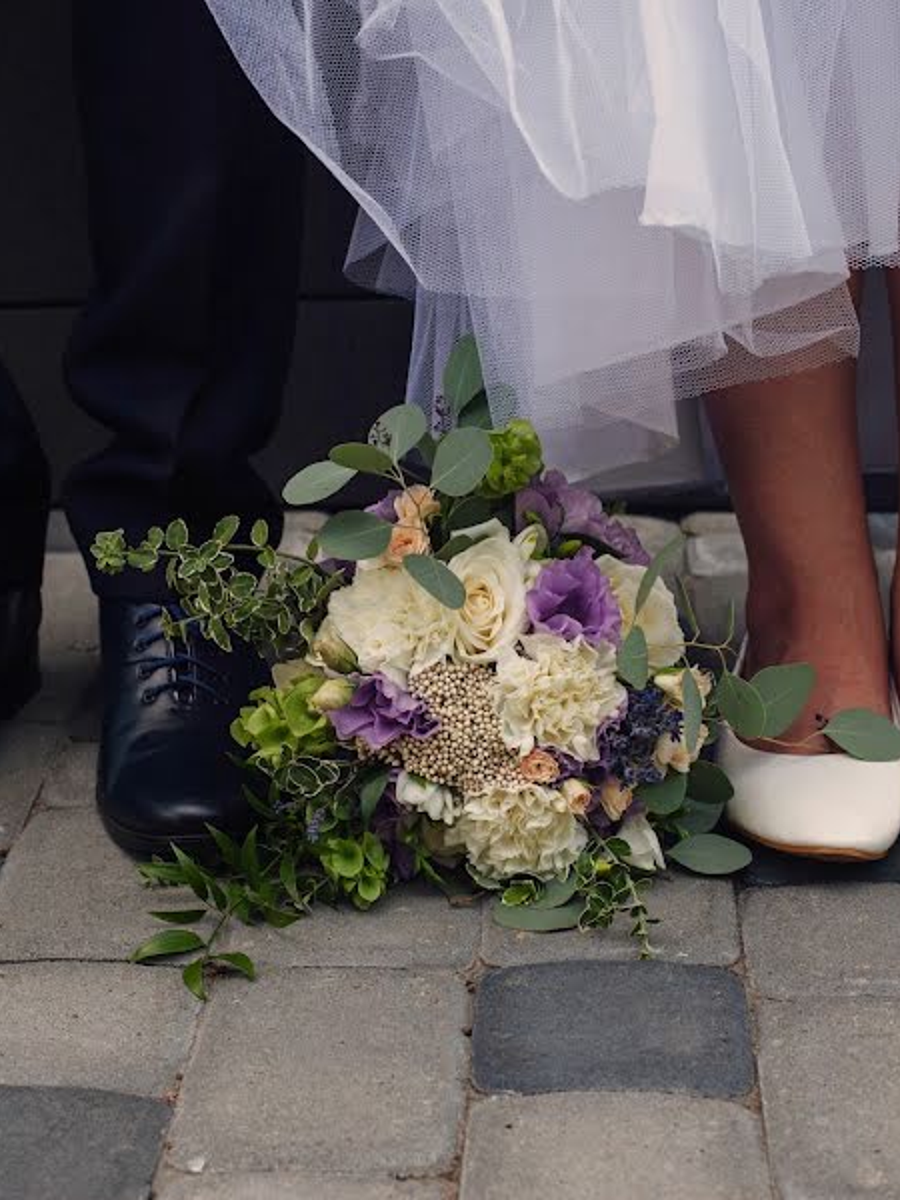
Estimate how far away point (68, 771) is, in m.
1.545
